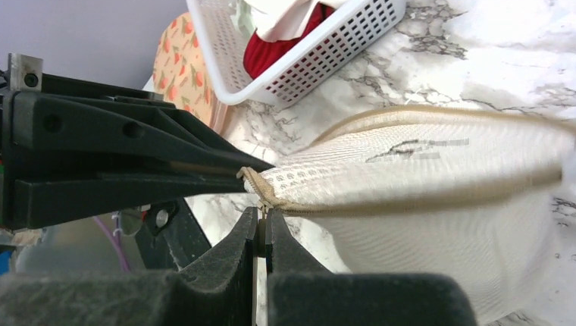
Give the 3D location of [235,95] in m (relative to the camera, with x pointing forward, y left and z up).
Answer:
(0.370, 0.060, 0.075)

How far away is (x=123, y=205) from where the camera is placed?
16.0cm

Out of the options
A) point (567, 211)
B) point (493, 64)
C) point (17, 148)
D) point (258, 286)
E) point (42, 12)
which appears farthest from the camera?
point (42, 12)

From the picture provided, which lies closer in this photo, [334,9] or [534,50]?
[534,50]

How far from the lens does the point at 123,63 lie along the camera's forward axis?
720 mm

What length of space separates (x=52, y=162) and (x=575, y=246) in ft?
1.149

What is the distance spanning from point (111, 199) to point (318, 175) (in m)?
0.101

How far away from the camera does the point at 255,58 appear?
1.438 feet

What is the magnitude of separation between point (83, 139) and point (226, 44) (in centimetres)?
37.2

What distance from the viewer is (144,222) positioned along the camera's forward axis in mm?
567

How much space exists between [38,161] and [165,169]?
5.5 centimetres

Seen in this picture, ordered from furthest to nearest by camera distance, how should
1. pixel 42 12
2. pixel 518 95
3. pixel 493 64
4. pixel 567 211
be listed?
pixel 42 12, pixel 493 64, pixel 518 95, pixel 567 211

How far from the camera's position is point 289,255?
0.291 feet

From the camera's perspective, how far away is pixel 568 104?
28.6cm

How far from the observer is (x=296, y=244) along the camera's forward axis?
98mm

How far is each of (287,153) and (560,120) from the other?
281 millimetres

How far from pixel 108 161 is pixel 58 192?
0.027 metres

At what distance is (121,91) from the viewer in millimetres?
184

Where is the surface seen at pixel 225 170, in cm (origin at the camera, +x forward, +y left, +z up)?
(17.9, 3.4, -0.4)

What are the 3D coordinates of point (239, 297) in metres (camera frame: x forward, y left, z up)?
(0.053, 0.008, -0.022)

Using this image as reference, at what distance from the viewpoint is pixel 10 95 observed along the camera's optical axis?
127 mm

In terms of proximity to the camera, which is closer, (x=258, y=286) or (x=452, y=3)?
(x=258, y=286)

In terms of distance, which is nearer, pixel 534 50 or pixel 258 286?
pixel 258 286
